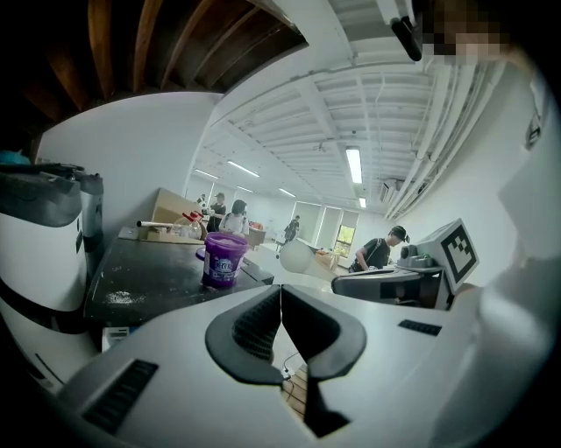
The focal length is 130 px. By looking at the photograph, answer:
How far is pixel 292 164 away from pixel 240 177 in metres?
2.12

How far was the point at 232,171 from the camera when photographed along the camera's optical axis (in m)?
4.42

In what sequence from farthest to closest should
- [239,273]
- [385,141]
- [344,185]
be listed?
[344,185] → [385,141] → [239,273]

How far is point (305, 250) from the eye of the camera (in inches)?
7.09

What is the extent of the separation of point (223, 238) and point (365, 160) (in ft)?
8.46

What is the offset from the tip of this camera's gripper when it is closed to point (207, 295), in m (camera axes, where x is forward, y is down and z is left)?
(0.245, 0.178, 0.234)

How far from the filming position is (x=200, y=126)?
4.207 feet

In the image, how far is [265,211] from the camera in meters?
5.05

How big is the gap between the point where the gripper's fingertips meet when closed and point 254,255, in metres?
3.78

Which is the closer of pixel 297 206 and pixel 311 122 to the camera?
pixel 311 122

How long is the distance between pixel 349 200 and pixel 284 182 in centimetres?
235.2

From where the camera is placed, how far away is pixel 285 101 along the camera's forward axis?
1.42 m

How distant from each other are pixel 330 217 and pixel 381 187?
2.01 metres

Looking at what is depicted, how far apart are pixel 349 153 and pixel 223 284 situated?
201.4cm

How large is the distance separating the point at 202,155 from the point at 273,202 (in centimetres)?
303.8

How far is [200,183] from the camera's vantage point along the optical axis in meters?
4.57

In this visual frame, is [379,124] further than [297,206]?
No

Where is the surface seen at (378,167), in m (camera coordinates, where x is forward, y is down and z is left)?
(2.130, -1.064, -1.927)

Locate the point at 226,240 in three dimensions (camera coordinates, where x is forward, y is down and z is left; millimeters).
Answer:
(561, 82, 234)

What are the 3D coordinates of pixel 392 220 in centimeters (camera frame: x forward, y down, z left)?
(373.5, -3.2, -385.7)

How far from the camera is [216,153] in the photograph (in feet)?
12.29

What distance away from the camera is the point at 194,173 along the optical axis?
4392 mm

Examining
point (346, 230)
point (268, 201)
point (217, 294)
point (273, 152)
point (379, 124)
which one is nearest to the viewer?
point (217, 294)

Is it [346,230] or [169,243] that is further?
[346,230]

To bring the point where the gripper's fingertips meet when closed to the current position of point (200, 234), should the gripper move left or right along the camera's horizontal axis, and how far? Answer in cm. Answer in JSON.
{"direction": "left", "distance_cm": 67.2}

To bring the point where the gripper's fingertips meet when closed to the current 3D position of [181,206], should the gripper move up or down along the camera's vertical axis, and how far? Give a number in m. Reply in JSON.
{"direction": "up", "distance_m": 0.233}

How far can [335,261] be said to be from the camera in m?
4.26
